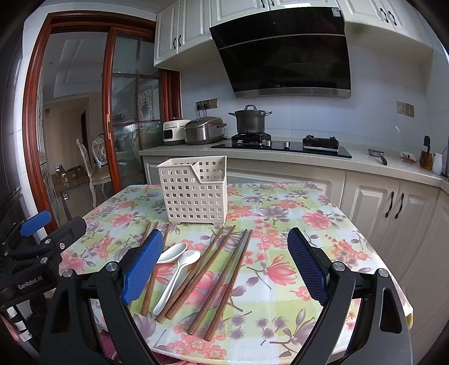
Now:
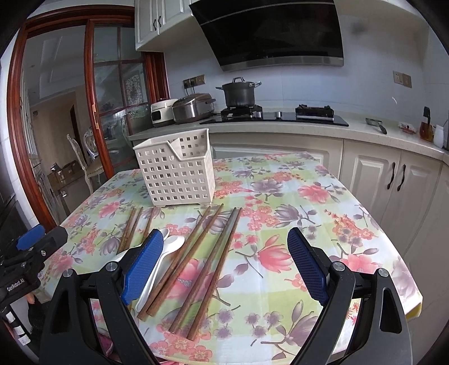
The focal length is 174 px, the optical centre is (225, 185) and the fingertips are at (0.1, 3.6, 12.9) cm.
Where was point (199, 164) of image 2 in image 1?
[217, 188]
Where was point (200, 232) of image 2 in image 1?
[215, 249]
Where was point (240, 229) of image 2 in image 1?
[251, 248]
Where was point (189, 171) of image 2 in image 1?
[208, 193]
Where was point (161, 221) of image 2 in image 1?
[177, 236]
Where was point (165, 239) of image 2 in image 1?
[182, 251]
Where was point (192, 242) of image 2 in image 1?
[207, 257]
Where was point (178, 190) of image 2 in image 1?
[195, 209]
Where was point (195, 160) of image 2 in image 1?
[214, 184]
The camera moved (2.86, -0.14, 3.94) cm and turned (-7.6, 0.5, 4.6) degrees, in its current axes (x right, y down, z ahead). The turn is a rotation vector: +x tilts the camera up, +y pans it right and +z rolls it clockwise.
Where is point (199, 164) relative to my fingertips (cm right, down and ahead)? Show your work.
Same point in image 1: (217, 188)
Lens distortion: small
With the camera's turn undone = (217, 188) rotated by (7.6, -0.5, -4.6) degrees = (215, 166)
Parallax in x = 215 - 199 = 16 px
Pixels from centre = 215 - 225 = -10 px
Depth = (focal length · move right - pixels from centre · move ahead) / parallax = (174 · 2.86 - (-10) · 3.94) / 16 = (497.64 - (-39.4)) / 16 = 537.04 / 16 = 33.6 cm
Right of the camera ≈ -5.2 cm
Down from the camera ≈ -4.2 cm
Offset = (right, down, depth) - fingertips = (-5.2, -4.2, 33.6) - (0.1, 3.6, 12.9) = (-5.3, -7.8, 20.7) cm
Between the fingers? no
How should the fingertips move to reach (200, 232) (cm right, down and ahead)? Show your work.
Same point in image 1: (215, 249)
Lens distortion: small
With the camera's turn undone = (215, 249) rotated by (7.6, -0.5, -4.6) degrees = (218, 225)
Parallax in x = 218 - 200 = 18 px
Pixels from centre = 218 - 225 = -7 px
Depth = (focal length · move right - pixels from centre · move ahead) / parallax = (174 · 2.86 - (-7) · 3.94) / 18 = (497.64 - (-27.58)) / 18 = 525.22 / 18 = 29.2 cm
Right of the camera ≈ -4.4 cm
Down from the camera ≈ 8.2 cm
Offset = (right, down, depth) - fingertips = (-4.4, 8.2, 29.2) - (0.1, 3.6, 12.9) = (-4.5, 4.6, 16.3) cm
Between the fingers? no
